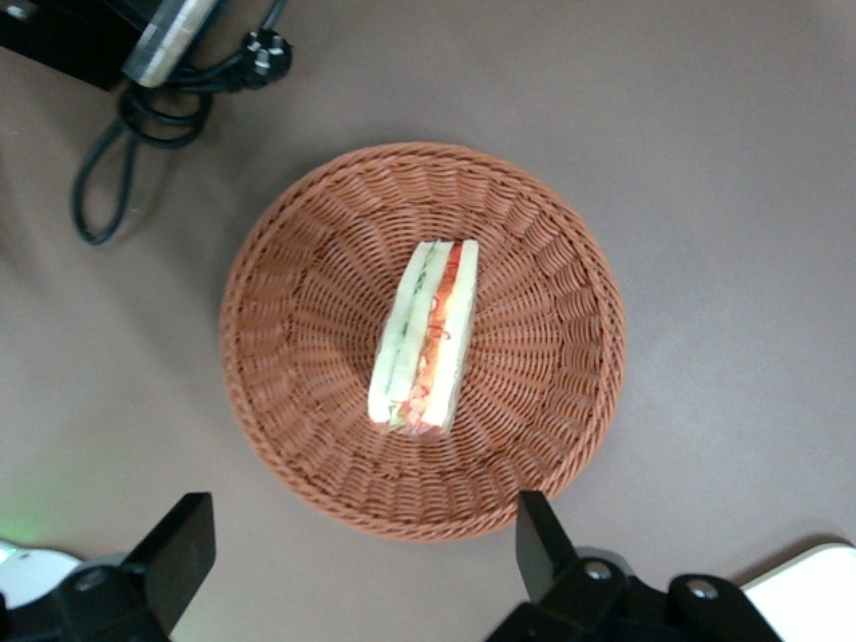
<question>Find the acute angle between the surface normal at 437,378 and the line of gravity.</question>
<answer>Around 46 deg.</answer>
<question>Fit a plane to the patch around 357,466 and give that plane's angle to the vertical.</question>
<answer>Around 31 deg.</answer>
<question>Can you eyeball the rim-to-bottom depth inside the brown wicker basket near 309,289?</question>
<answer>Around 0.042 meters.</answer>
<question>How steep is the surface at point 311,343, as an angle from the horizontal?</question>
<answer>Around 4 deg.</answer>
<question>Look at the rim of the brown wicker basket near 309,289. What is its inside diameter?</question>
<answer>Around 0.274 meters.</answer>
